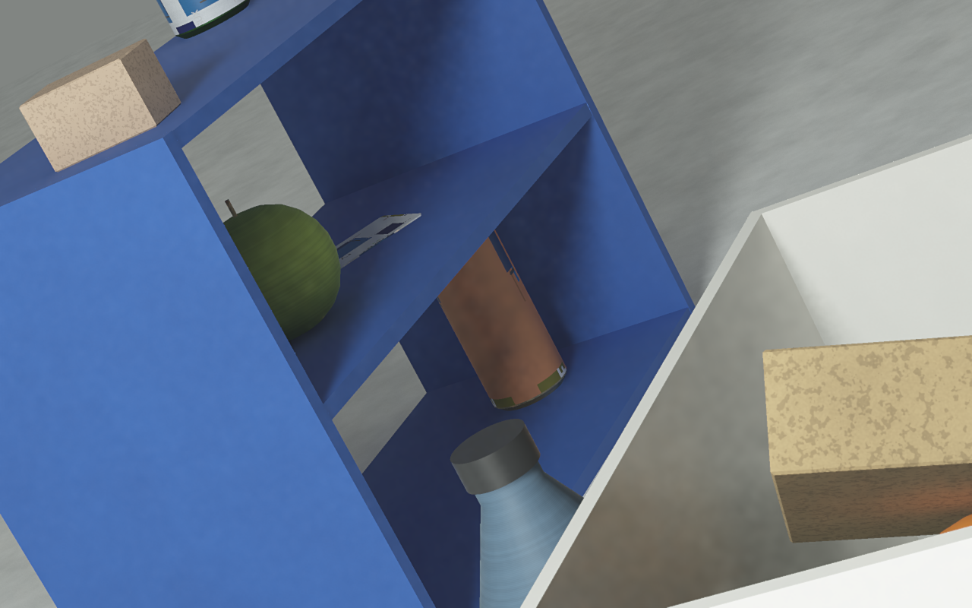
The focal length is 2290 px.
| the spot at <443, 515> depth estimate (meters) | 1.35 |
| estimated 3D distance, the can @ <502, 329> to the box @ <100, 106> (meters) | 0.40 |
| range offset the spot at <575, 363> behind the spot at <82, 355> (meters) | 0.35 |
| distance camera to the can @ <502, 329> (meters) | 1.44 |
| true distance the spot at <470, 132> to the spot at <353, 400> (meters) | 0.29 |
